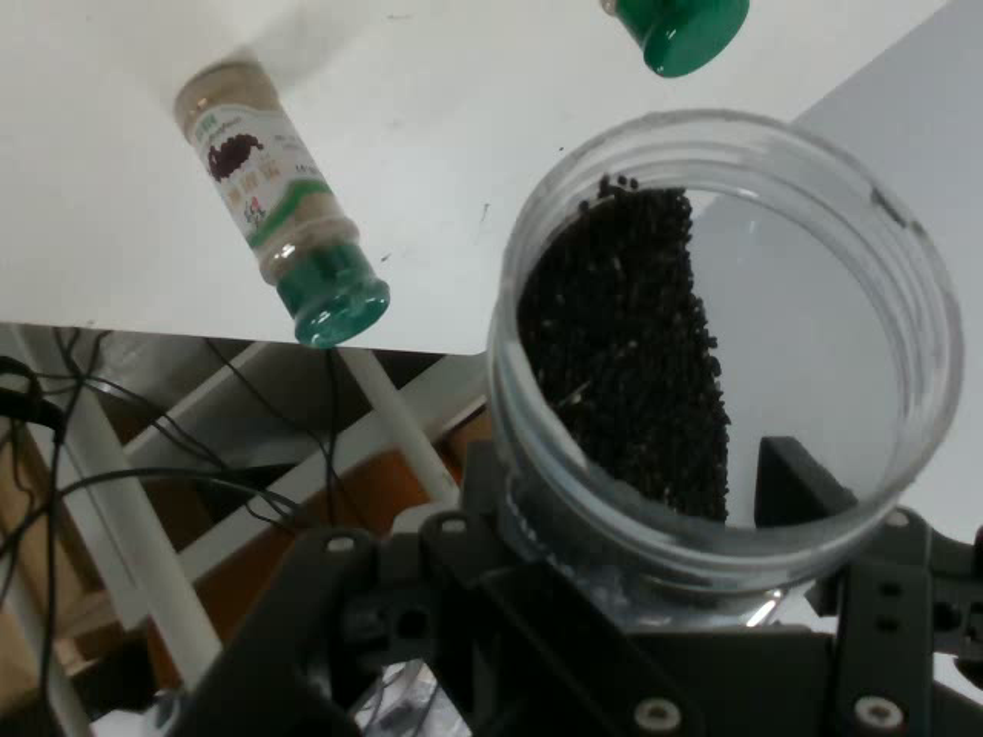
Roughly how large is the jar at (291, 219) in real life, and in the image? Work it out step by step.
True size ≈ 10.9 cm
Edges: (208, 69), (355, 333)
Size in the image = √((355 - 208)² + (333 - 69)²) = 302 px
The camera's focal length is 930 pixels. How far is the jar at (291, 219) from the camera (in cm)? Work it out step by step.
Distance from the camera = focal length × true size / size in the image = 930 × 10.9 / 302 = 33.6 cm
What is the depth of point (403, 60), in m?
0.396
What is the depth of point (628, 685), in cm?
9.5
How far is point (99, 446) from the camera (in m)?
0.839
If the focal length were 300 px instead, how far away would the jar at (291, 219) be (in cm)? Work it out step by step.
Distance from the camera = focal length × true size / size in the image = 300 × 10.9 / 302 = 10.8 cm
